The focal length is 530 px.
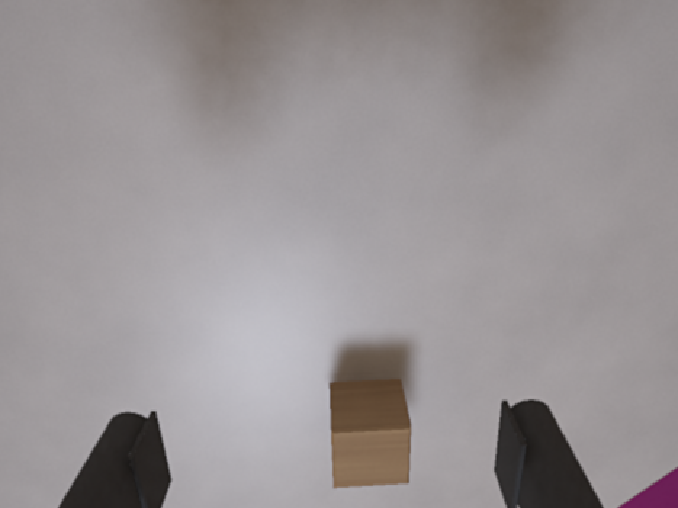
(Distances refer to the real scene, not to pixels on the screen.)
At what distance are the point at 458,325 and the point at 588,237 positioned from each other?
0.203ft

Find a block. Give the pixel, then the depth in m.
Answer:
[369, 433], 0.201 m

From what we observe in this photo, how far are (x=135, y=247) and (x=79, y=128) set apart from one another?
4.5 centimetres

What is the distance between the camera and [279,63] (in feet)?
0.581

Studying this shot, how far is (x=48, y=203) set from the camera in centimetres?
19.3

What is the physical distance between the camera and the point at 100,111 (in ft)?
0.594

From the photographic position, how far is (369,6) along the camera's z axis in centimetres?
17.1

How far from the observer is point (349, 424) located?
0.667 ft

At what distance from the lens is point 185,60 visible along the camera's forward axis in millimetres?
176

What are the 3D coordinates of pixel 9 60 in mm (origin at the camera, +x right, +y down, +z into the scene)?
(-105, -61, 174)

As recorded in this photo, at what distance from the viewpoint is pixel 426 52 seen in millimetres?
177

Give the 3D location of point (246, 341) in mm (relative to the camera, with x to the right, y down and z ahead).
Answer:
(-38, 37, 219)

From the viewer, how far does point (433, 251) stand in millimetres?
206
